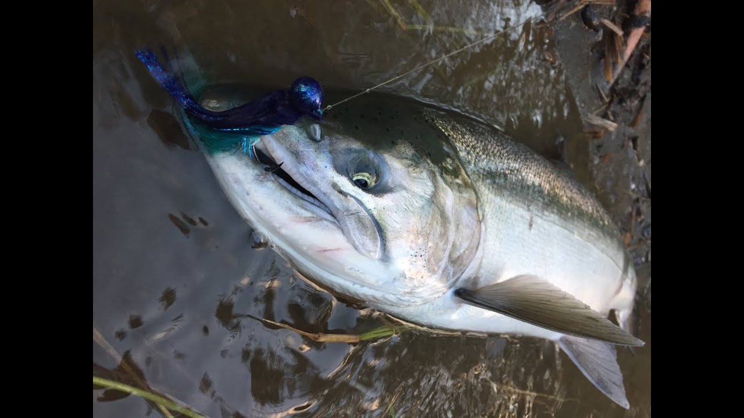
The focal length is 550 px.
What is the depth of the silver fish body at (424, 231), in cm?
30.6
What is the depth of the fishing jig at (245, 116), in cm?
24.9
